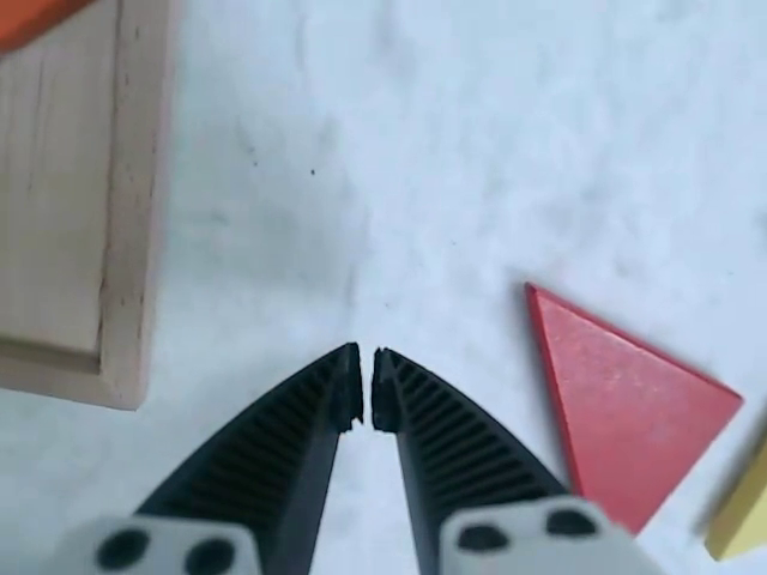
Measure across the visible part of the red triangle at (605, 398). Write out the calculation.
Physical size ≈ 4.1 cm
Edges: (569, 468), (637, 340)
Size in pixels = √((637 − 569)² + (468 − 340)²) = 145 px
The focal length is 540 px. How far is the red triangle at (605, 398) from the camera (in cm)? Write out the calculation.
Depth = focal length × physical size ÷ size in pixels = 540 × 4.1 ÷ 145 = 15.3 cm
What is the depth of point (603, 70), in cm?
12.8
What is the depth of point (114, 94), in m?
0.128
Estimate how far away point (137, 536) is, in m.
0.074
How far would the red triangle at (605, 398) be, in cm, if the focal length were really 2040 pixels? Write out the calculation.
Depth = focal length × physical size ÷ size in pixels = 2040 × 4.1 ÷ 145 = 57.7 cm
